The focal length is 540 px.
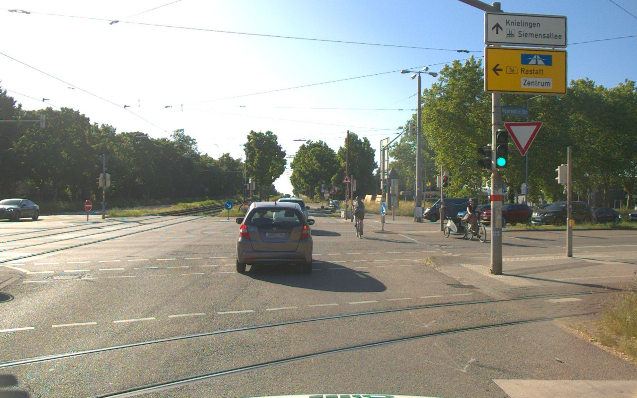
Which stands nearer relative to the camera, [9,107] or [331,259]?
[331,259]

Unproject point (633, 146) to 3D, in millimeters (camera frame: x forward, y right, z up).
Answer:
(66079, 38171, 5752)

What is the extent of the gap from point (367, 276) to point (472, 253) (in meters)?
6.60

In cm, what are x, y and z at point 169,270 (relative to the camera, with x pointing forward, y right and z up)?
(1242, -358, -164)

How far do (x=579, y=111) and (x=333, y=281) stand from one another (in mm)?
58621

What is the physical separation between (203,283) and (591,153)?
60546mm

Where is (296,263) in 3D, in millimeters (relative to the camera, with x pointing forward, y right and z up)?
(10618, -551, -1277)

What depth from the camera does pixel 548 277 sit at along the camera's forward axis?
1198cm

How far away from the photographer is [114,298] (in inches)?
349

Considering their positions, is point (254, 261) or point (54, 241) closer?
point (254, 261)

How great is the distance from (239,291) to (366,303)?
7.74 feet

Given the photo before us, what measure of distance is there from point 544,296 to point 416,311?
118 inches

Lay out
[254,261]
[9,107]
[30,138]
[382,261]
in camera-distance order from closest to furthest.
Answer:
[254,261] → [382,261] → [30,138] → [9,107]

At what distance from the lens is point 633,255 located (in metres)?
17.3

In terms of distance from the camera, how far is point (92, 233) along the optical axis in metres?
24.9

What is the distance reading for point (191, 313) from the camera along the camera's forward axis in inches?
301

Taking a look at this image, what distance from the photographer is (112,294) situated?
30.1ft

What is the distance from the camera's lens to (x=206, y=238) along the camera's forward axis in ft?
71.1

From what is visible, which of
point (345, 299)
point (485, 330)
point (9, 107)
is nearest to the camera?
point (485, 330)

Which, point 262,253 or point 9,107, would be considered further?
point 9,107

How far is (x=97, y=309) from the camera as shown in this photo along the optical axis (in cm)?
789

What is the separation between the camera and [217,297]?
9.12 m

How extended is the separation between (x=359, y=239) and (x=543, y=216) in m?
18.0
